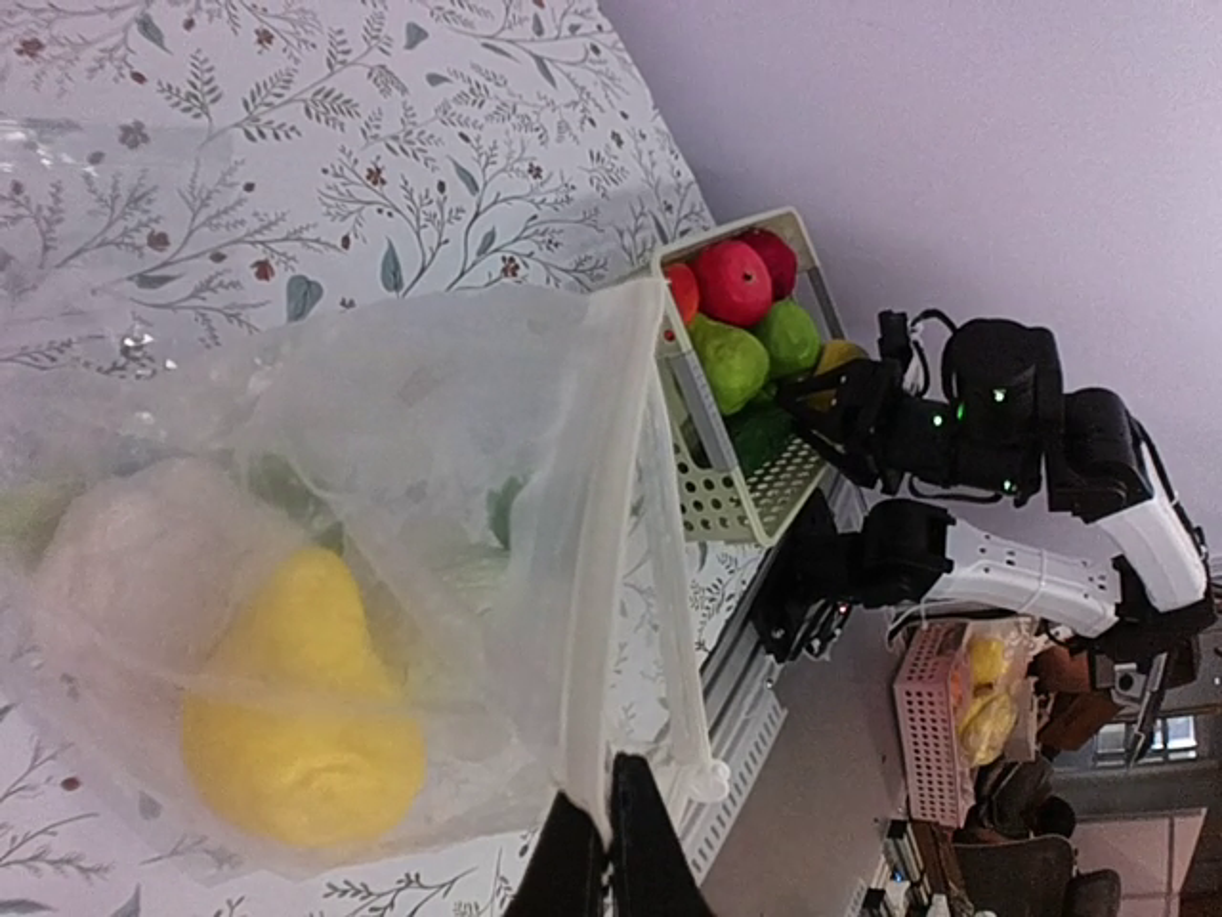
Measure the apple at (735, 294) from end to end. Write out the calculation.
Physical size ≈ 7.2 cm
Edges: (725, 241), (742, 327)
Apparent size = √((742 - 725)² + (327 - 241)²) = 88 px
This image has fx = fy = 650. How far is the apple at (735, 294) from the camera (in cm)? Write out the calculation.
Depth = focal length · physical size / apparent size = 650 · 7.2 / 88 = 53.2 cm
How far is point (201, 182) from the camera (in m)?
0.26
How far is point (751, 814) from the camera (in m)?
0.49
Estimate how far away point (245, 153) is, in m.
0.28
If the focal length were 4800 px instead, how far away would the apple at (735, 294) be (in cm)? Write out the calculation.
Depth = focal length · physical size / apparent size = 4800 · 7.2 / 88 = 392.7 cm
